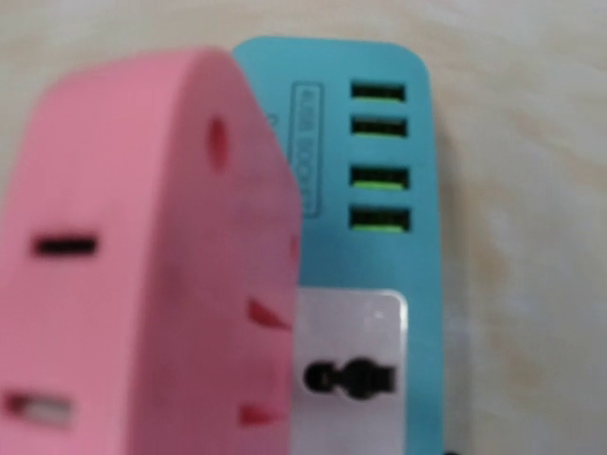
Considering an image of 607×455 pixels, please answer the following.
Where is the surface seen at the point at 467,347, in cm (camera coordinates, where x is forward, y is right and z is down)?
(11.7, 4.3, 3.0)

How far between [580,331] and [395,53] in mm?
88

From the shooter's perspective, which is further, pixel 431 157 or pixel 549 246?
pixel 549 246

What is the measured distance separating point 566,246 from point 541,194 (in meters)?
0.017

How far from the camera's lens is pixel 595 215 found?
13.0 centimetres

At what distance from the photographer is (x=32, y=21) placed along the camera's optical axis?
15.2 centimetres

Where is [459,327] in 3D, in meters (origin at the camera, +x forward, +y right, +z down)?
(0.119, 0.041, 0.025)

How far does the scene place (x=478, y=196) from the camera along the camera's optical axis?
0.431 feet

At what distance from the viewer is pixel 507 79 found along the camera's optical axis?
0.146 metres

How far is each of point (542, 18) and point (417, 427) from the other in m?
0.150

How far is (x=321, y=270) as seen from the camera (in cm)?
9.0

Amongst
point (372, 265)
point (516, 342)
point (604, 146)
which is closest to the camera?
point (372, 265)

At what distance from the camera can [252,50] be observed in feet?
0.350

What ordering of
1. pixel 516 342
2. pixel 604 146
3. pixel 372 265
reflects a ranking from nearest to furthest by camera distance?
pixel 372 265 → pixel 516 342 → pixel 604 146

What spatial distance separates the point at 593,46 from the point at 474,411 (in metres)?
0.134

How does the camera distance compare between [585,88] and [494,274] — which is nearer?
[494,274]

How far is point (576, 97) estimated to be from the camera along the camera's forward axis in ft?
0.474

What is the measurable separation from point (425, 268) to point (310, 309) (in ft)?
0.080

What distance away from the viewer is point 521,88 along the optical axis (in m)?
0.145

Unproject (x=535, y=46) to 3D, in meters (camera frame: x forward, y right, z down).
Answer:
(0.151, 0.082, -0.062)

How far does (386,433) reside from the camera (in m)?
0.081

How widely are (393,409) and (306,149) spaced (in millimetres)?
54
